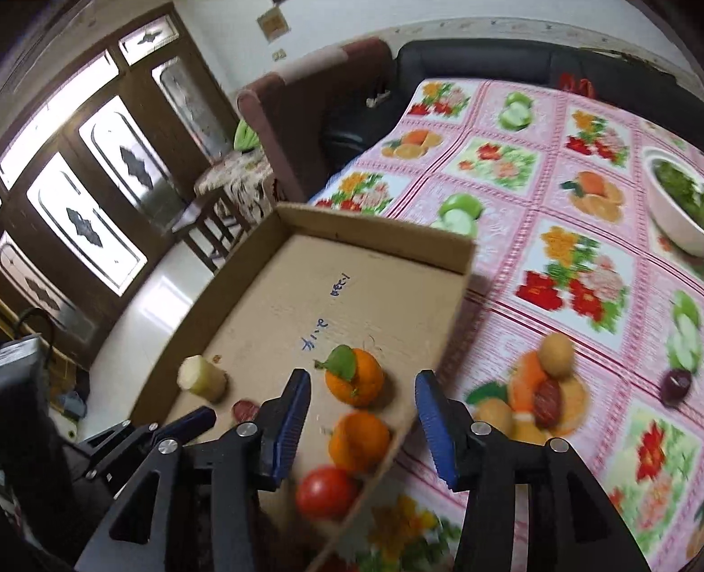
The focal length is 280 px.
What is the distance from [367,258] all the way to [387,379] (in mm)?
111

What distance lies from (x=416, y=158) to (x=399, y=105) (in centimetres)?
118.8

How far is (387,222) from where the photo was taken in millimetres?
211

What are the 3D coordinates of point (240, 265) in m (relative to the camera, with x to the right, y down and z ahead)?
(-0.111, -0.021, 0.261)

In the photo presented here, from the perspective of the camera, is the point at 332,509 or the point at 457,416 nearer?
the point at 457,416

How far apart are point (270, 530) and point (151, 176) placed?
307.8cm

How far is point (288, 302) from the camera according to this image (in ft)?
0.783

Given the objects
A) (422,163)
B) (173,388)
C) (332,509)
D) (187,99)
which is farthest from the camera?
(187,99)

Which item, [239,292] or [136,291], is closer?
[239,292]

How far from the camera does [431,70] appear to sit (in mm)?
1052

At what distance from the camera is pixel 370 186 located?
1.032 ft

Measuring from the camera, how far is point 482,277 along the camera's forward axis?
0.652 ft

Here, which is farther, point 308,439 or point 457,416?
point 308,439

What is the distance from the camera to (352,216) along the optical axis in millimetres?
228

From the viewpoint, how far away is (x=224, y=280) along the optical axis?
25.1 cm

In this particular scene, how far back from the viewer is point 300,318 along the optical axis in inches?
8.77

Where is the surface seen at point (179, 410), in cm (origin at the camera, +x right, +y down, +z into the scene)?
(-16.4, 11.4, 20.6)

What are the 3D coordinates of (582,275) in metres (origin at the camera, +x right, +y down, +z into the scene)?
(0.182, -0.012, 0.164)

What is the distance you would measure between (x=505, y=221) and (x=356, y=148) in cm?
105.9

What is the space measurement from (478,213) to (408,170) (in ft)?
0.370

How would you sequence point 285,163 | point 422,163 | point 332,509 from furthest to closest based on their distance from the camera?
point 285,163 > point 422,163 > point 332,509

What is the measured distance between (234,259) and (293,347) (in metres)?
0.112

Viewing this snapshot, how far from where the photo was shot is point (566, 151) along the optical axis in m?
0.239
